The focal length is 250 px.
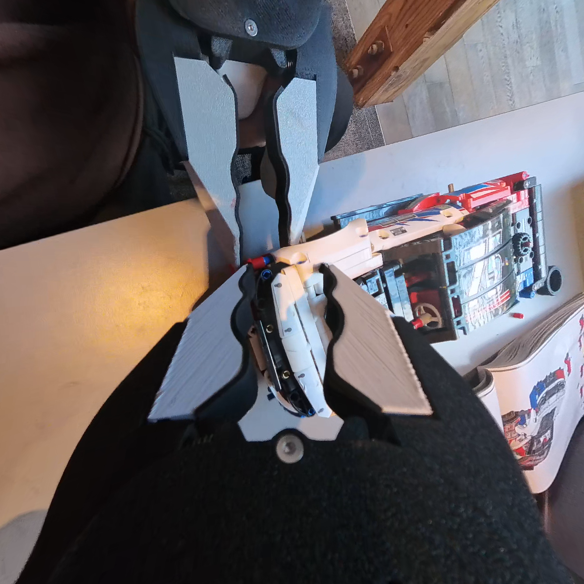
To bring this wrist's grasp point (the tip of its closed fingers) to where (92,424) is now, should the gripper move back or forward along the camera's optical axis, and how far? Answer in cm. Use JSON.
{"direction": "back", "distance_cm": 9.3}

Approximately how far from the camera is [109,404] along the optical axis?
6.4cm

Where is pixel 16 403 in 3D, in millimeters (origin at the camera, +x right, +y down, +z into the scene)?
(-175, 71, 155)

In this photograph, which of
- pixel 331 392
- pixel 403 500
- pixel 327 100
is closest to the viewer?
pixel 403 500

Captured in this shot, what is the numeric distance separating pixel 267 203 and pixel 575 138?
0.497 m

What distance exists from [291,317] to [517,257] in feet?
0.718

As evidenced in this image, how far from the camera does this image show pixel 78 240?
0.163 metres

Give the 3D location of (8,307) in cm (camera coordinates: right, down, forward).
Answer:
(-17.6, 0.9, 15.2)

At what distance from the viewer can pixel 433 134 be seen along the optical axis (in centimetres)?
26.8

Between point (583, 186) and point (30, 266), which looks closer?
point (30, 266)

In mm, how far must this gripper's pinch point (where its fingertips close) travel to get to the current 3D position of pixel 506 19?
2170

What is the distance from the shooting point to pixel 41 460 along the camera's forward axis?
16.1cm

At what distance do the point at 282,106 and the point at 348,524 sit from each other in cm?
16.2

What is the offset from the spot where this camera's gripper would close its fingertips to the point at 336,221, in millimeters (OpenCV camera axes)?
(37, -44, 47)

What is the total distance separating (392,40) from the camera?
2.588ft

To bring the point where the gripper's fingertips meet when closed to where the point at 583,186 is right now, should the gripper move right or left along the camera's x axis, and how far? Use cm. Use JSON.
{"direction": "right", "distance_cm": 45.4}

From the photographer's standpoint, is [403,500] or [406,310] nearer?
[403,500]

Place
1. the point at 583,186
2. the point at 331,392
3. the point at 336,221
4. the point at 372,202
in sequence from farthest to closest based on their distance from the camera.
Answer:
the point at 583,186, the point at 372,202, the point at 336,221, the point at 331,392

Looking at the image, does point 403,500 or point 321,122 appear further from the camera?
point 321,122

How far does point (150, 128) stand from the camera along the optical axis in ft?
0.836

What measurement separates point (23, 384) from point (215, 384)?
176 mm

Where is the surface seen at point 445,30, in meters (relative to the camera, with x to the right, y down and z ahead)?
(0.446, -0.760, 0.711)

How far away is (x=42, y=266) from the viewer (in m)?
0.157

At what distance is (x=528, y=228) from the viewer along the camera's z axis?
0.222m

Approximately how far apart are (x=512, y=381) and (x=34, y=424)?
45.8cm

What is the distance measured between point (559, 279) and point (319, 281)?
41.6 centimetres

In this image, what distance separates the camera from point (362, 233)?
16.6 centimetres
